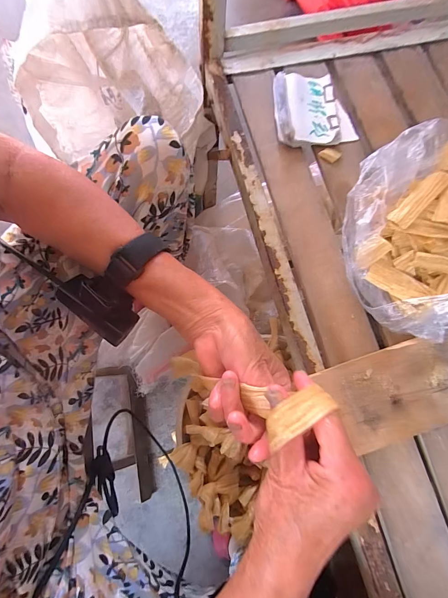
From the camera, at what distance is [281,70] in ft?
1.441

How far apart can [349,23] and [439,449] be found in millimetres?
566

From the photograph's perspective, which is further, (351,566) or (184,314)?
(351,566)

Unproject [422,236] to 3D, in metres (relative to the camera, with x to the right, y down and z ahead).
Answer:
(0.207, -0.064, 0.332)

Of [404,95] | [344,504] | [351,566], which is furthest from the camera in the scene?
[351,566]

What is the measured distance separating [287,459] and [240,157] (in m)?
0.355

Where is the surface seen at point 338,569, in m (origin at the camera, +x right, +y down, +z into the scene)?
(0.221, 0.524, 0.562)

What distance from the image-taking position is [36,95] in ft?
1.146

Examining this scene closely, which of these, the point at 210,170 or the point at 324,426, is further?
the point at 210,170

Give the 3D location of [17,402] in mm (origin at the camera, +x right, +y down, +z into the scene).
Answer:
(-186, 94, 259)

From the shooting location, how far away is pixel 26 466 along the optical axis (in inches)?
9.40

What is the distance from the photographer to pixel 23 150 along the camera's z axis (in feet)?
0.778

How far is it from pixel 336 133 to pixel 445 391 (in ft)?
1.082

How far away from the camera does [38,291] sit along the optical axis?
0.971ft

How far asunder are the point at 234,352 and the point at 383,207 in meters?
0.249

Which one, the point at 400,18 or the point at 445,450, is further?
the point at 400,18

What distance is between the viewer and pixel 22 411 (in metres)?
0.258

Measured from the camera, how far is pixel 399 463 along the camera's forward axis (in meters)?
0.304

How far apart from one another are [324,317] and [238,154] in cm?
23.6

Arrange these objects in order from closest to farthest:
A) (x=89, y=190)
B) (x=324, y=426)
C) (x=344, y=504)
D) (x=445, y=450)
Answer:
(x=344, y=504), (x=324, y=426), (x=89, y=190), (x=445, y=450)

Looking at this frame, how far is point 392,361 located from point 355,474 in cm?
17.5

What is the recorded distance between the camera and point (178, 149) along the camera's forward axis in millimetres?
311

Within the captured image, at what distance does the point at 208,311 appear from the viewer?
0.829 feet
